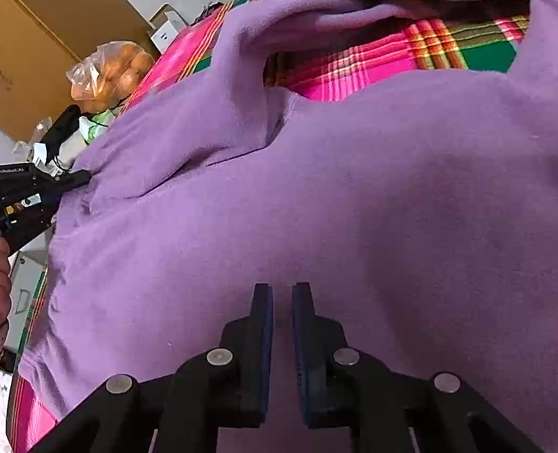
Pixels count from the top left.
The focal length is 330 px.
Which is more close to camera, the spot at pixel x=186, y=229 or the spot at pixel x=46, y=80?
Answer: spot at pixel x=186, y=229
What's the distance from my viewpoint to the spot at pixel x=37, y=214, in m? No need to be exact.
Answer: 0.29
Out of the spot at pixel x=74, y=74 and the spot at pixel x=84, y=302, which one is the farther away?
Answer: spot at pixel x=74, y=74
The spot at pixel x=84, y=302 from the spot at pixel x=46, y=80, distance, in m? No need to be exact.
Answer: 1.34
